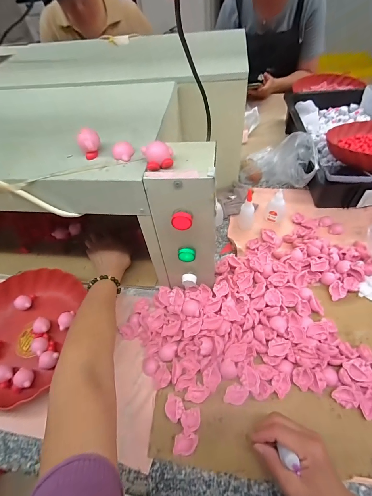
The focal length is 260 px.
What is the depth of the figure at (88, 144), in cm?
34.2
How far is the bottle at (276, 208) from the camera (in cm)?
58.7
